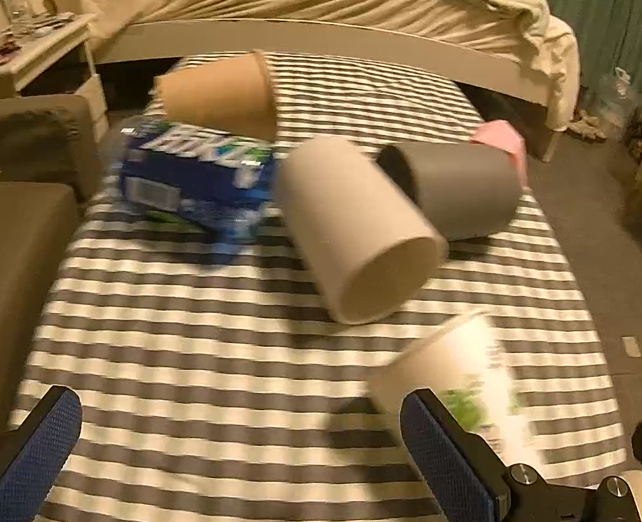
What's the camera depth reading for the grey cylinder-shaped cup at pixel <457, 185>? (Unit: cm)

23.8

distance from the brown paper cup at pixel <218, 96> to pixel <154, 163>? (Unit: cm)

8.9

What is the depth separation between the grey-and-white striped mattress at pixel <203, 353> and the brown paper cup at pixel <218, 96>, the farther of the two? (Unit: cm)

7.1

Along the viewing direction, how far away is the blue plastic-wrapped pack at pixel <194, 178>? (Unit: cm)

21.5

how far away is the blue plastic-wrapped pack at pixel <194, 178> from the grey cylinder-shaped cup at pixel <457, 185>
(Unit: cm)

16.3

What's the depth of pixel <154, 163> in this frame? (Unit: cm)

21.6

